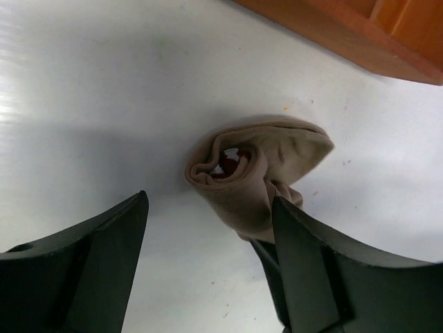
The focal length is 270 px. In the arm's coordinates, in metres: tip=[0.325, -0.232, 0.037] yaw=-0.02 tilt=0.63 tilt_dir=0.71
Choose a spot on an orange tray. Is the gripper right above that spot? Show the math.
Orange tray: at (346, 34)
Going straight down, the gripper lands at: (209, 200)
Offset right in the image ≈ 0.064 m
Offset up in the image ≈ 0.082 m
Image right, in the arm's axes = (cos(yaw), sin(yaw)) = (cos(-0.02), sin(-0.02)) = (1.000, -0.020)
Image up, in the arm's axes = (-sin(yaw), cos(yaw)) = (0.020, 1.000)
Move = offset right × image right + offset up × image up = 0.064 × (1.000, -0.020) + 0.082 × (0.020, 1.000) = (0.066, 0.081) m
New position = tip + move = (0.325, -0.232) + (0.066, 0.081) = (0.391, -0.151) m
Distance to move = √(0.066² + 0.081²) = 0.104 m
Lined up (within 0.02 m)? 0.104 ≥ 0.02, so no
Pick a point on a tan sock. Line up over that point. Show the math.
Tan sock: at (263, 166)
Going straight down, the gripper lands at: (209, 200)
Offset right in the image ≈ 0.036 m
Offset up in the image ≈ 0.013 m
Image right, in the arm's axes = (cos(yaw), sin(yaw)) = (cos(-0.02), sin(-0.02)) = (1.000, -0.020)
Image up, in the arm's axes = (-sin(yaw), cos(yaw)) = (0.020, 1.000)
Move = offset right × image right + offset up × image up = 0.036 × (1.000, -0.020) + 0.013 × (0.020, 1.000) = (0.036, 0.012) m
New position = tip + move = (0.325, -0.232) + (0.036, 0.012) = (0.361, -0.220) m
Distance to move = √(0.036² + 0.012²) = 0.038 m
Already lined up (within 0.02 m)? 0.038 ≥ 0.02, so no
